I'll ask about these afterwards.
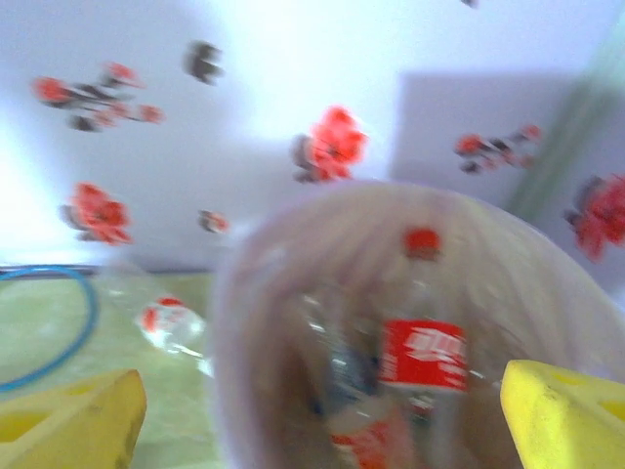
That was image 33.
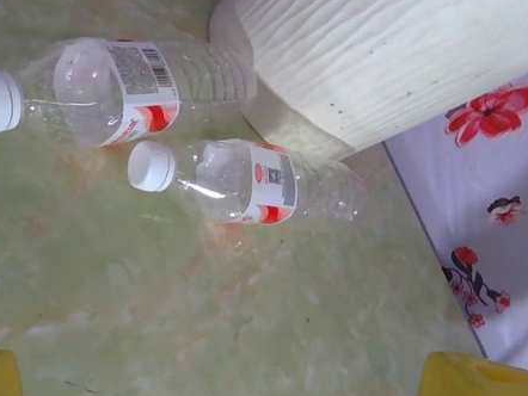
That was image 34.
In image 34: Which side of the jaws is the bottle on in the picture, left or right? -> Left.
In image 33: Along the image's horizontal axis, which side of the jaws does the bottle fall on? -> Right.
